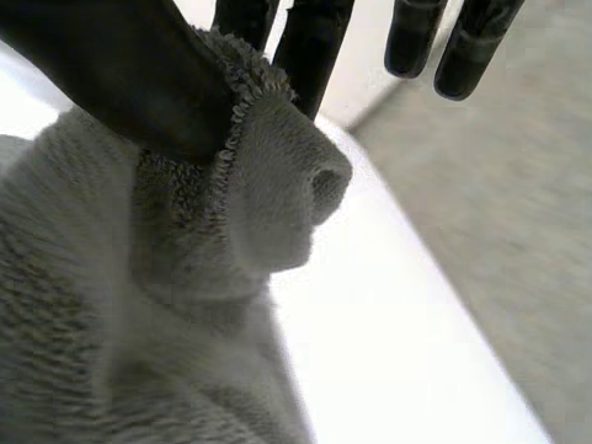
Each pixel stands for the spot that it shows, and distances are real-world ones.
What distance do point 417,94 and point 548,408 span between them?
510 mm

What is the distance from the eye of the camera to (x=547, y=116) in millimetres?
676

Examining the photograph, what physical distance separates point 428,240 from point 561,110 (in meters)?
0.251

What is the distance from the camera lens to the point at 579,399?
56.6 cm

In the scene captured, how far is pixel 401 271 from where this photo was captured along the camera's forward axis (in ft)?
2.029

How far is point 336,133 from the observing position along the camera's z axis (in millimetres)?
822

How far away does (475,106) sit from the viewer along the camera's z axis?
0.756 m

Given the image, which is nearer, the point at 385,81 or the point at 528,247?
the point at 528,247

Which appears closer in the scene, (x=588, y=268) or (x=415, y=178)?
(x=588, y=268)

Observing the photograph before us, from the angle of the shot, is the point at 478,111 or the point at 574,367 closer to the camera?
the point at 574,367

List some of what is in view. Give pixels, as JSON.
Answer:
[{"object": "towel", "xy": [122, 376]}]

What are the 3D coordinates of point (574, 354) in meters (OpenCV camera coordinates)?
(0.319, 0.152, 0.581)

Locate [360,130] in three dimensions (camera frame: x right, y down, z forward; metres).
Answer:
(0.117, -0.168, 0.897)

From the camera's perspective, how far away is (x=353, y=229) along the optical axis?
0.602 meters

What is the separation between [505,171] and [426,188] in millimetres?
120

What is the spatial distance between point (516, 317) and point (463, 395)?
0.167m

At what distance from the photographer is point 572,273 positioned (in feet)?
1.983

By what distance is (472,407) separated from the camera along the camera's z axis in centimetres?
51.1
